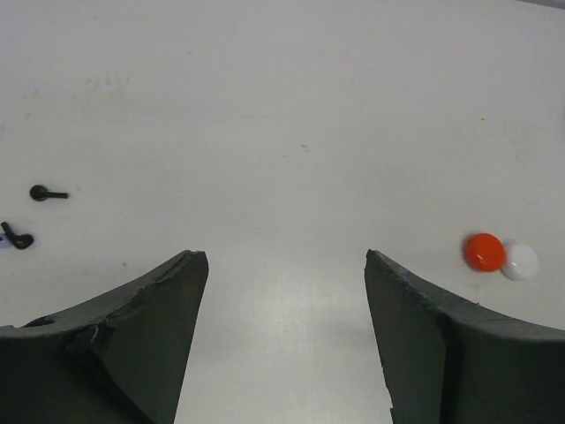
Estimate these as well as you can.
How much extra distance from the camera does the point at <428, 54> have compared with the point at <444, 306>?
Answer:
41 cm
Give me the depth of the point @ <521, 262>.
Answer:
43 cm
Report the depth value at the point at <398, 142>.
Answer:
45 cm
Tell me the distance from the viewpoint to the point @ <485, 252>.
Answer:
42 cm
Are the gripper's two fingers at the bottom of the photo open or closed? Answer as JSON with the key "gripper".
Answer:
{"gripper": "open"}
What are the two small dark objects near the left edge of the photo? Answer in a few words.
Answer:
They look like black earbuds
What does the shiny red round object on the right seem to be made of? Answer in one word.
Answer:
Plastic
